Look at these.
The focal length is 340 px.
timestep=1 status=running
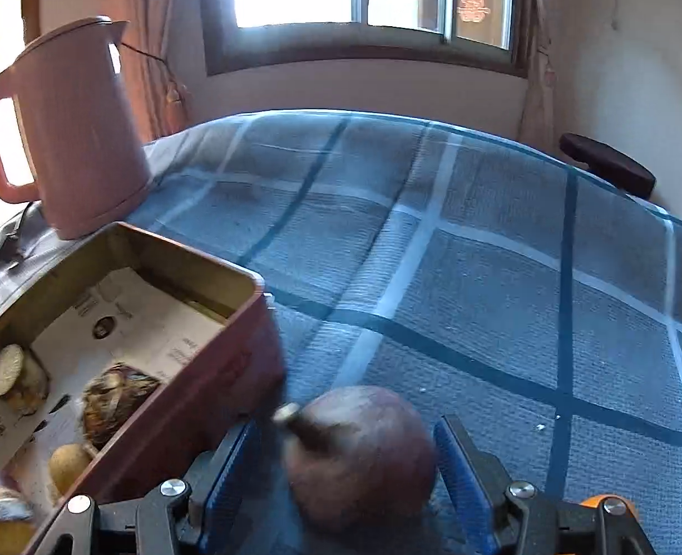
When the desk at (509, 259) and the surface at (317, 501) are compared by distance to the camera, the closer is the surface at (317, 501).
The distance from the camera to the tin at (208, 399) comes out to 10.9cm.
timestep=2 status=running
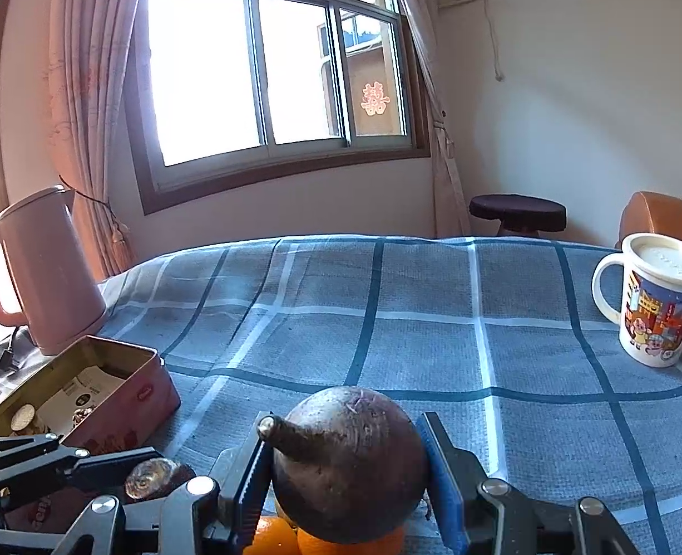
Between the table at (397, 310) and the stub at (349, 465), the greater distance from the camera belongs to the table.
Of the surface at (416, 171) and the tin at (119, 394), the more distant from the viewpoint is the surface at (416, 171).
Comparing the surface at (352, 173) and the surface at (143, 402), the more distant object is the surface at (352, 173).
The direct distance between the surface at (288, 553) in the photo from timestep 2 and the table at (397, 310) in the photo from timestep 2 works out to 24.8cm.
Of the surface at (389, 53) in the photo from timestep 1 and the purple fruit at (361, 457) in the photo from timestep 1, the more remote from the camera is the surface at (389, 53) in the photo from timestep 1.
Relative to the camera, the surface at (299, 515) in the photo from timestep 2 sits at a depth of 7.9cm.
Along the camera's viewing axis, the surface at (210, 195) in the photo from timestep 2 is 124.5cm out.
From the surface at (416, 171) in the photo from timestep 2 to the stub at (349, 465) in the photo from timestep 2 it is 226.6cm.
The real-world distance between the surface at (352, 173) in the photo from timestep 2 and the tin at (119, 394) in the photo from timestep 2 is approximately 171.3cm.
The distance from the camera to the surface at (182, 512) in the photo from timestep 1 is 6.0cm.
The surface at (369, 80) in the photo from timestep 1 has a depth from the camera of 119.1cm.
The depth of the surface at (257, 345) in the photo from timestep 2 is 30.0cm.
